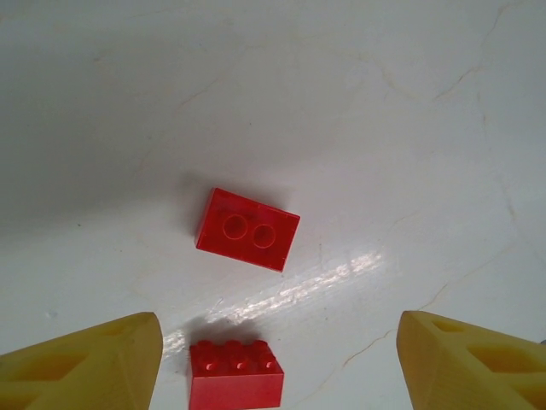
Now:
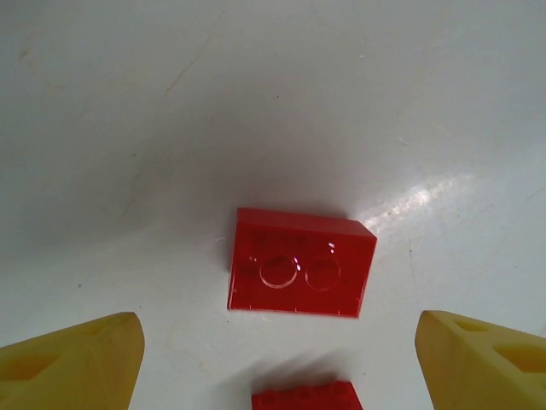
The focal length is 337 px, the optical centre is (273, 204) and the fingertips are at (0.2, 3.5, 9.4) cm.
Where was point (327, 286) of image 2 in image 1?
[264, 245]
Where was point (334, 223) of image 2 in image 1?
[274, 208]
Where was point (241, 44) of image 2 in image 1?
[235, 89]
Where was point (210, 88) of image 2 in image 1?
[209, 109]
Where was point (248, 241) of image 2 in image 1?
[218, 206]
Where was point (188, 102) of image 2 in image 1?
[194, 114]
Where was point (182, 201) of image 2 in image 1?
[173, 176]
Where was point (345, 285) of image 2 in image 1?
[276, 247]
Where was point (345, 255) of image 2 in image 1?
[278, 226]
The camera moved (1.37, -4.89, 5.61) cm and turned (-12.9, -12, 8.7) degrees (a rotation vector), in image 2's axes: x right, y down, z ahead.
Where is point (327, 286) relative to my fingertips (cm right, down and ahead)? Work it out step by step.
In image 1: (264, 245)
Lens distortion: small
Corrected for the turn = (264, 245) rotated by (12.9, 12, -8.7) degrees = (336, 164)
Shift in y = 164 - 286 = -122 px
Pixels from centre = 164 - 204 = -40 px
Depth = (focal length * move down - pixels from centre * move ahead) / shift = (337 * (-4.89) - (-40) * 5.61) / (-122) = (-1647.93 - (-224.4)) / (-122) = -1423.53 / (-122) = 11.7 cm
Right of the camera = (x - centre x) * depth / focal length = (327 - 273) * 11.7 / 337 = 1.9 cm
Down from the camera = (y - centre y) * depth / focal length = (286 - 204) * 11.7 / 337 = 2.8 cm
From the fingertips = (right, down, depth) - fingertips = (1.9, 2.8, 11.7) - (0.2, 3.5, 9.4) = (1.7, -0.7, 2.3) cm
Between the fingers? no
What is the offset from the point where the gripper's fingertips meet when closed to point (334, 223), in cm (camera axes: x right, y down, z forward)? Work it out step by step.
In image 1: (274, 208)
Lens distortion: small
Corrected for the turn = (274, 208) rotated by (12.9, 12, -8.7) degrees = (341, 124)
Shift in y = 124 - 223 = -99 px
Pixels from centre = 124 - 204 = -80 px
Depth = (focal length * move down - pixels from centre * move ahead) / shift = (337 * (-4.89) - (-80) * 5.61) / (-99) = (-1647.93 - (-448.8)) / (-99) = -1199.13 / (-99) = 12.1 cm
Right of the camera = (x - centre x) * depth / focal length = (334 - 273) * 12.1 / 337 = 2.2 cm
Down from the camera = (y - centre y) * depth / focal length = (223 - 204) * 12.1 / 337 = 0.7 cm
From the fingertips = (right, down, depth) - fingertips = (2.2, 0.7, 12.1) - (0.2, 3.5, 9.4) = (2.0, -2.8, 2.7) cm
Between the fingers? no
